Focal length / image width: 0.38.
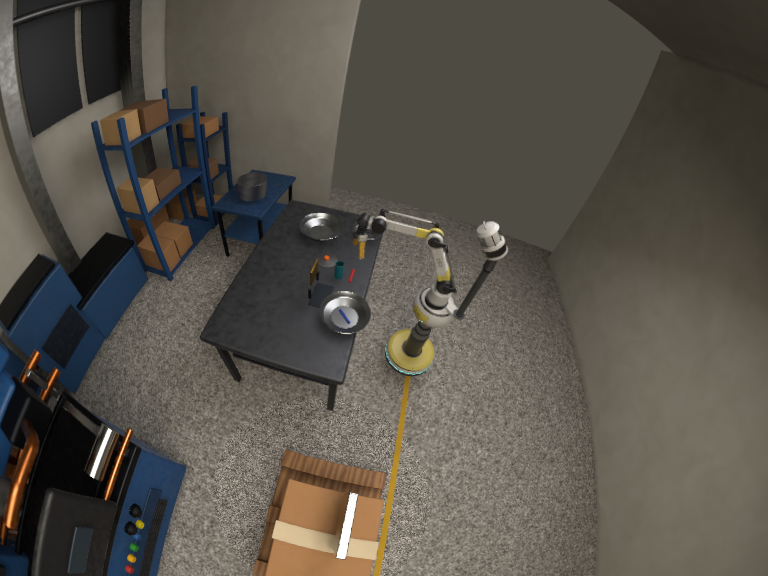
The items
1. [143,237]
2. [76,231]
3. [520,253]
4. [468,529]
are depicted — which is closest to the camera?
[468,529]

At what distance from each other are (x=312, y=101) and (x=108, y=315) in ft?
11.04

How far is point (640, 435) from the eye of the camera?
73.16 inches

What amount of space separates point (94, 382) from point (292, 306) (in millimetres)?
2471

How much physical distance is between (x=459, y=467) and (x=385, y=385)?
105.3 centimetres

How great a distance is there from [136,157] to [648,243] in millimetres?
6414

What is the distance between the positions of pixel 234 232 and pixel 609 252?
189.46 inches

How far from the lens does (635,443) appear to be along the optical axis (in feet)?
6.16

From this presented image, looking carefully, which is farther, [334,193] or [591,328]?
[334,193]

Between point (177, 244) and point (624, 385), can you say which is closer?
point (624, 385)

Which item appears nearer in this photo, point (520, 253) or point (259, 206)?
point (259, 206)

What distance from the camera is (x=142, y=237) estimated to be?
2927 mm

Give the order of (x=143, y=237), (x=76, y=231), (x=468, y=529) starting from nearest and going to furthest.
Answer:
(x=468, y=529), (x=76, y=231), (x=143, y=237)

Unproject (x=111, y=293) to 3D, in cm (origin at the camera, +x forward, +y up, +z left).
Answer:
(215.7, -5.9, 291.9)

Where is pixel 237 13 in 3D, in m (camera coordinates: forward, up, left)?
(2.004, 3.205, 1.711)

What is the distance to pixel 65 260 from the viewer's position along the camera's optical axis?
5.678 feet

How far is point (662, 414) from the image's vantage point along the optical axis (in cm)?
168.6

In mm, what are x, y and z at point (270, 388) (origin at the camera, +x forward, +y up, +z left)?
(2392, -907, 1025)

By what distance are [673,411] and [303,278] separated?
141.39 inches

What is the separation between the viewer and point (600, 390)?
8.848 feet

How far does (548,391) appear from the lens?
2906mm

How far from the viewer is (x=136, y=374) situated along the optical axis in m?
2.06

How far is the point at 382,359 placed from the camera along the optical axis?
2837 mm
